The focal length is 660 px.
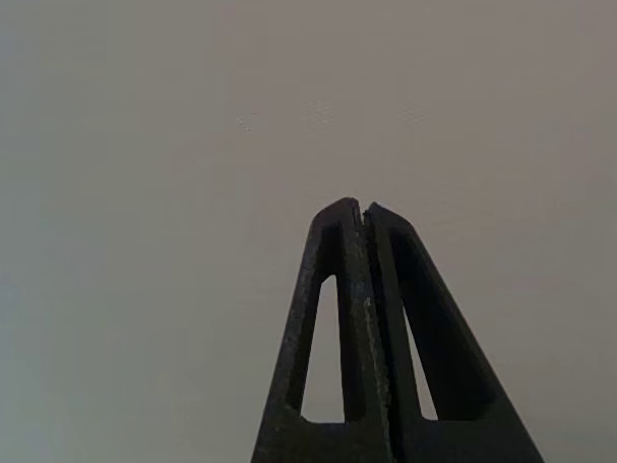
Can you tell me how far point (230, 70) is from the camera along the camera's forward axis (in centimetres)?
47.7

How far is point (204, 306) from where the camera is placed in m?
0.636

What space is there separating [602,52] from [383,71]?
148 mm

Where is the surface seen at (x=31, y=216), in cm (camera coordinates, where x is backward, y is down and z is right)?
(-57.4, -1.3, -24.0)

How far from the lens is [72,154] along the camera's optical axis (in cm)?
53.1

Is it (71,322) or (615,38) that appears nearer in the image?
(615,38)

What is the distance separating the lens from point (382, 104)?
0.488m

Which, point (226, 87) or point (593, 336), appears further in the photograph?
point (593, 336)

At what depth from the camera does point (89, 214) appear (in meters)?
0.569

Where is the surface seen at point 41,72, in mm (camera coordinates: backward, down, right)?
(-486, -116, -195)

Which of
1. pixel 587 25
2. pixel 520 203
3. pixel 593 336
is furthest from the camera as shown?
pixel 593 336

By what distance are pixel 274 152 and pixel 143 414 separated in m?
0.396

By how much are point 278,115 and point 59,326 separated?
33.6 centimetres

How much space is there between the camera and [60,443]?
0.804 metres

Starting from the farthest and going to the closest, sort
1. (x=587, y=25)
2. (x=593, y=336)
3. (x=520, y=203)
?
(x=593, y=336) > (x=520, y=203) > (x=587, y=25)

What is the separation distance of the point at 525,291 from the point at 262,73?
0.309 metres

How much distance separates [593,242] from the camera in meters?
0.561

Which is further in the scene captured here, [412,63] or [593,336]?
[593,336]

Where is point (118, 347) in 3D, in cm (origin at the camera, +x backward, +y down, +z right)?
(-68.1, 12.0, -19.5)

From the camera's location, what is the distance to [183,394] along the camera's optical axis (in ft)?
2.382

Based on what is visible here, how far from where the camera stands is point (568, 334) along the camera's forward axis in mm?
635

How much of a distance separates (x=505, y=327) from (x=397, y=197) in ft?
0.614

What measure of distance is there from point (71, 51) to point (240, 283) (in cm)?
24.9
